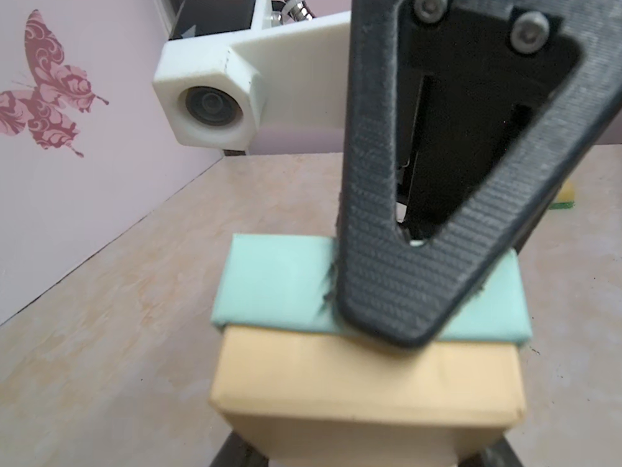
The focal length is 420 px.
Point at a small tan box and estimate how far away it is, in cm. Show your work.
Pixel: (333, 403)
Opposite edges: (211, 393), (524, 413)
Size in the image = sqrt((524 - 211)^2 + (413 - 393)^2) = 314 px
Actual size ≈ 4.7 cm
Depth = focal length * actual size / size in the image = 420 * 4.7 / 314 = 6.3 cm
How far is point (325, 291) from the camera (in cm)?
7.1
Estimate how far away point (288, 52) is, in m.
0.140
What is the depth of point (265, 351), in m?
0.066
